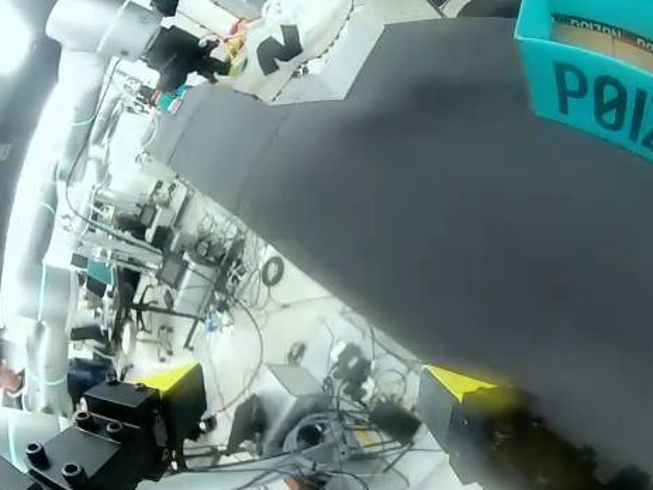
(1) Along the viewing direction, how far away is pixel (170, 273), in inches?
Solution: Around 79.1 in.
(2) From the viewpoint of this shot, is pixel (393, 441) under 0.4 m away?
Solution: No.
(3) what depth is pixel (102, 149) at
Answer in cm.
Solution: Around 117.7 cm.
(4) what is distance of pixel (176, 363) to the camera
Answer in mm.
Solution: Around 2415 mm.
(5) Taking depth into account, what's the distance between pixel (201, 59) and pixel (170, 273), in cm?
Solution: Around 193.7 cm.
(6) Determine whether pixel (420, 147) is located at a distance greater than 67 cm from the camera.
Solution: No.
